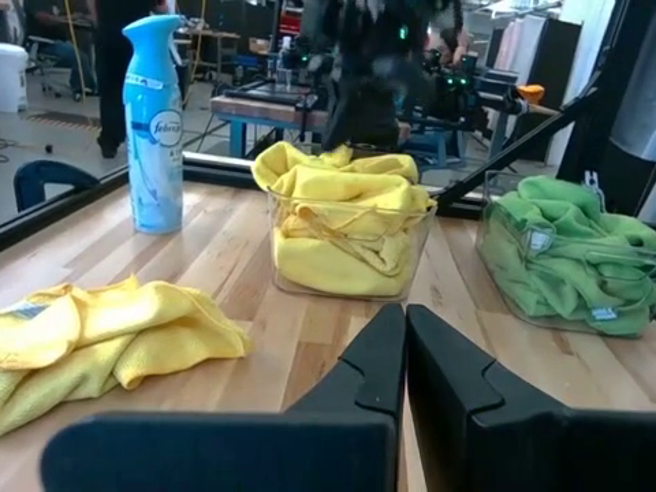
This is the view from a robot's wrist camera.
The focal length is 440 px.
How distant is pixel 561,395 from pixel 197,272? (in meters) 0.371 m
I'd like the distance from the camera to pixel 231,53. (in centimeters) 362.6 cm
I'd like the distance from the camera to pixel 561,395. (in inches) 13.9 in
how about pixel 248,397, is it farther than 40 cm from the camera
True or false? false
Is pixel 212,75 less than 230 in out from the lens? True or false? true
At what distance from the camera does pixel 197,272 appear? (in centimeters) 48.4 cm
